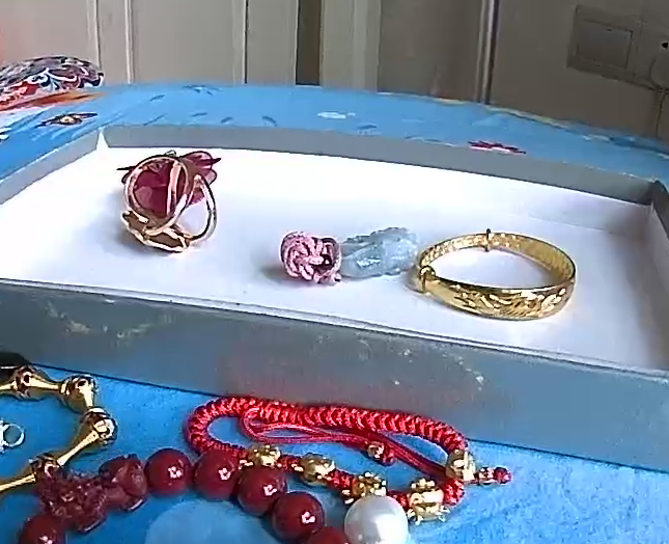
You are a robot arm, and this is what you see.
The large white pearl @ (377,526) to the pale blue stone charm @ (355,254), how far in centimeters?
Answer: 12.3
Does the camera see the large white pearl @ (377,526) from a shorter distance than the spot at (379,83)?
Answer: yes
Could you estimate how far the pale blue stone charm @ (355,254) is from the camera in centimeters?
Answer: 23.2
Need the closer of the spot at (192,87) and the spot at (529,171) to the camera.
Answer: spot at (529,171)
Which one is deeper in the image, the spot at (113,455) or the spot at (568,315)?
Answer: spot at (568,315)
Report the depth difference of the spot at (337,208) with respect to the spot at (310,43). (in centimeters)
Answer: -61.8
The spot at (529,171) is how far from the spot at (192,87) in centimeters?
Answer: 35.5
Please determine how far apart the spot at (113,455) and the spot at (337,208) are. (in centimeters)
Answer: 16.7
